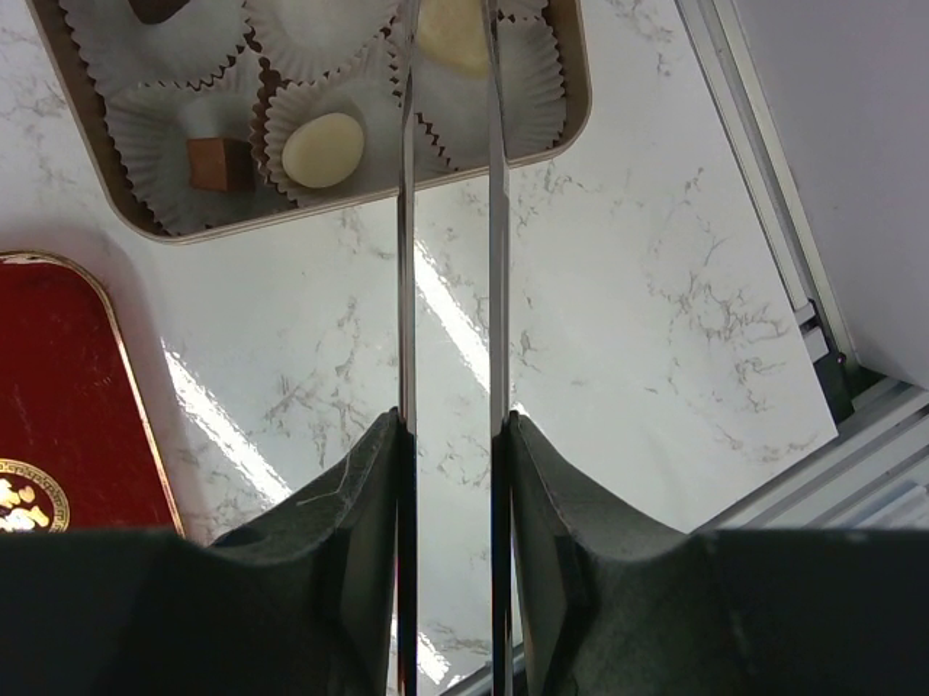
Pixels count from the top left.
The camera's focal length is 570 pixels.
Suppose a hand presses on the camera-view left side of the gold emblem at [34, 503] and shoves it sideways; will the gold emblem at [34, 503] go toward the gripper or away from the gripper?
toward the gripper
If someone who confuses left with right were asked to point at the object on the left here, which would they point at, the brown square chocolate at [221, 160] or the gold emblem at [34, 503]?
the brown square chocolate
